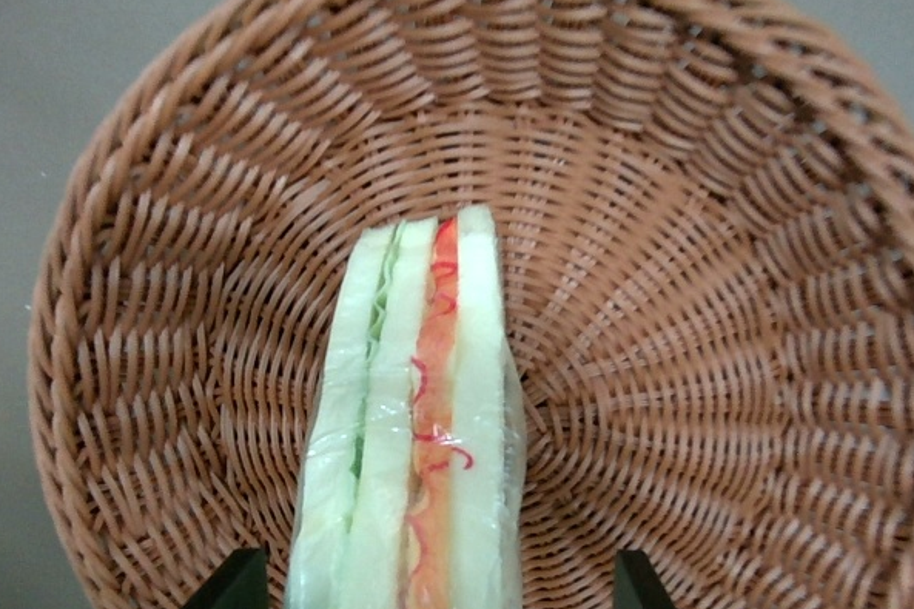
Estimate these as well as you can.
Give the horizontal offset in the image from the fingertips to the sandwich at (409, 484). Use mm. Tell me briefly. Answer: Looks like 7 millimeters left.
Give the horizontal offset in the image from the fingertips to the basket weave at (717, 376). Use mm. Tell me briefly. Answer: Looks like 94 millimeters right.
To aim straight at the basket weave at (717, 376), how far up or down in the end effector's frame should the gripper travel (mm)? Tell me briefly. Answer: Move 41 millimeters up.
